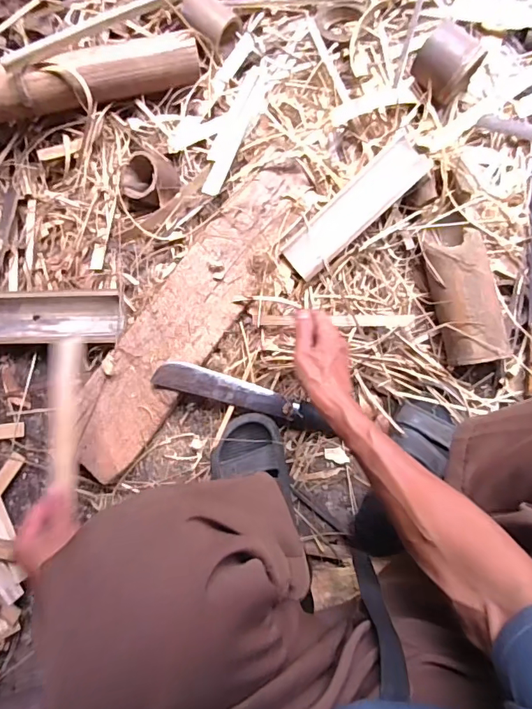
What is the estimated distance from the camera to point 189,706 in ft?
0.674

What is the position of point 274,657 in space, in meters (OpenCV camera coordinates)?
(0.005, 0.179, 0.276)

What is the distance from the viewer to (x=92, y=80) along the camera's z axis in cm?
70.3

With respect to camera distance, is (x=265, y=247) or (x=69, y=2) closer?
(x=265, y=247)

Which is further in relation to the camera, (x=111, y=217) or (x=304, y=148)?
(x=111, y=217)

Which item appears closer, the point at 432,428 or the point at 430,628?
the point at 430,628

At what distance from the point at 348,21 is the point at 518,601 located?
2.674 feet

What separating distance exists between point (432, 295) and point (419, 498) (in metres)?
0.360

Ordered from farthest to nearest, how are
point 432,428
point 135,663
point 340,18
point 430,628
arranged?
point 340,18, point 432,428, point 430,628, point 135,663

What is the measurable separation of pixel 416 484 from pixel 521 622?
0.431 ft

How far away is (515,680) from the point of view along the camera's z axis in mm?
290

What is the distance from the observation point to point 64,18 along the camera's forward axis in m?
0.820

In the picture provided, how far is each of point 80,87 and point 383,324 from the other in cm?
57.1

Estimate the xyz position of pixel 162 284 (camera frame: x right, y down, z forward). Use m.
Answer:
(-0.155, -0.105, 0.704)

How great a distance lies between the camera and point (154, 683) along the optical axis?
19.7 cm

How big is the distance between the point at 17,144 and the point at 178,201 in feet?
0.986

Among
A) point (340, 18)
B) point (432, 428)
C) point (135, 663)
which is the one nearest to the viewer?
point (135, 663)

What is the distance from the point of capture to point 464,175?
65.8 centimetres

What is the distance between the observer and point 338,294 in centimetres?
67.0

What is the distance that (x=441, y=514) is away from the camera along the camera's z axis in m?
0.398

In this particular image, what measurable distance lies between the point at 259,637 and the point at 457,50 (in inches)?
29.55

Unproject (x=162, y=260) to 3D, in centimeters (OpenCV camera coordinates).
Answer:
(-16.4, -15.0, 74.8)

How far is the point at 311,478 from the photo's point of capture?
0.709 meters
